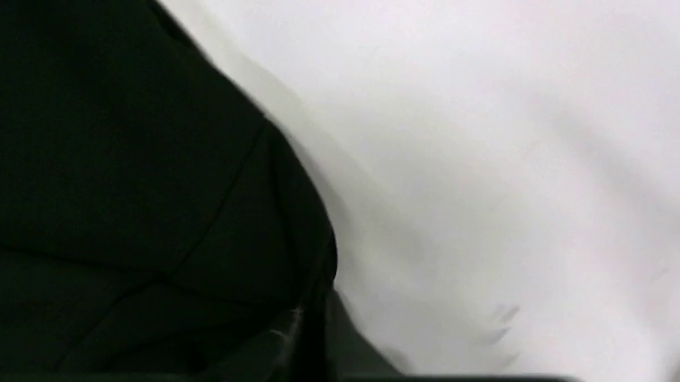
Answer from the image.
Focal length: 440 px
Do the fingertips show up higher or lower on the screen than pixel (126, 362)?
Higher
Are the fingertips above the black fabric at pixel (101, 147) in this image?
No
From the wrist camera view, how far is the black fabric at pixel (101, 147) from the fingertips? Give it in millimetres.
Around 87 millimetres
